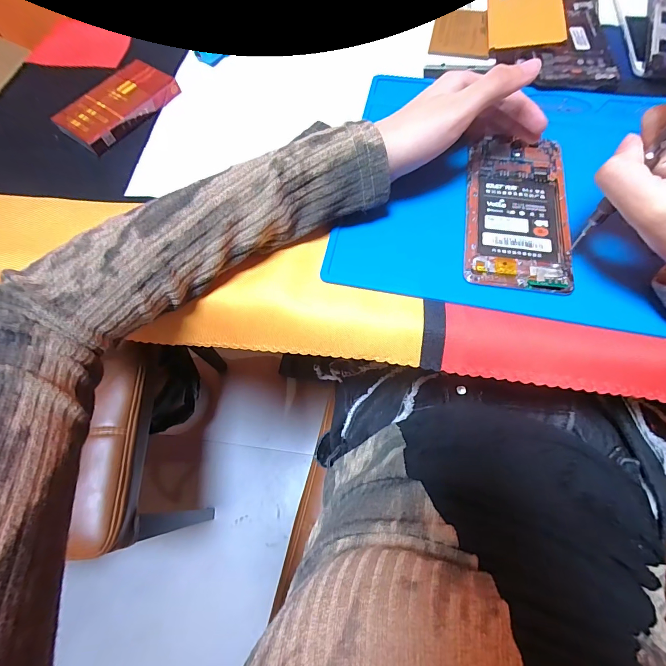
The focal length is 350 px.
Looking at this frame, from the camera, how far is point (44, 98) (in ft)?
1.167

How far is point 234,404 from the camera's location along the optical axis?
988 millimetres

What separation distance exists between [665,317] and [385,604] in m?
0.237

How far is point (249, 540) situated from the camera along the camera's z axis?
2.827ft

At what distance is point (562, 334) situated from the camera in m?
0.222

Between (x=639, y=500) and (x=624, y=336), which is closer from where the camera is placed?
(x=624, y=336)

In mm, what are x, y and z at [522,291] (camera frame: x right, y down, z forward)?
(126, -27, 232)

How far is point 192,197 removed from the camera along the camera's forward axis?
0.213 metres

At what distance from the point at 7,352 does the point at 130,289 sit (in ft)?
0.217

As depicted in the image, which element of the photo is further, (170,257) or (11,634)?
(170,257)

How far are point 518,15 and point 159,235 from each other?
0.385 meters

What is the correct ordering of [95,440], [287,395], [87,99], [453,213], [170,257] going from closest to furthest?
[170,257], [453,213], [87,99], [95,440], [287,395]

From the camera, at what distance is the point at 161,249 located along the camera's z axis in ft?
0.688

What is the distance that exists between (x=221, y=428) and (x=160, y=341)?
749mm

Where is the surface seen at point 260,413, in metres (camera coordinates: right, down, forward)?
(-0.202, 0.226, 0.978)

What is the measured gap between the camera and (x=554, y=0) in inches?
12.77

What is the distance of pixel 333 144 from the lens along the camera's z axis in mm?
220

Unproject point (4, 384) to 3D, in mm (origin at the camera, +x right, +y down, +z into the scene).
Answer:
(-159, 25, 169)

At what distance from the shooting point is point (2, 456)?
148mm

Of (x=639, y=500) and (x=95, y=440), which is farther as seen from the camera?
(x=95, y=440)

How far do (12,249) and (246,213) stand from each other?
0.279 m

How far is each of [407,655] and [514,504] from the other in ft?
0.439

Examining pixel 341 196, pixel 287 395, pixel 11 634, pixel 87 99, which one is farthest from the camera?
pixel 287 395
